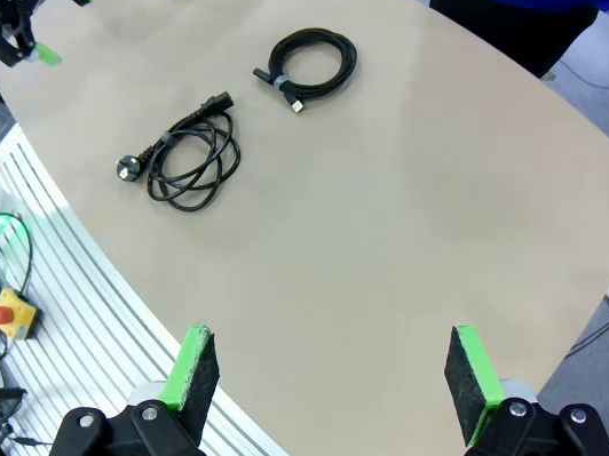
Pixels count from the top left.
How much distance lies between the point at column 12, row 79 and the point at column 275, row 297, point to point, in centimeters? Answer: Approximately 73.4 cm.
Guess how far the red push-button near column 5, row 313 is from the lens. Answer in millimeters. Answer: Its depth is about 621 mm.
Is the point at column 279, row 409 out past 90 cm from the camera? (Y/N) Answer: N
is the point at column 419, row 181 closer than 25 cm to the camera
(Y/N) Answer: N
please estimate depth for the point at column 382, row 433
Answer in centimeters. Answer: I'd say 43.1 cm.
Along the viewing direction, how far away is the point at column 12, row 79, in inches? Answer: Roughly 27.1 in.
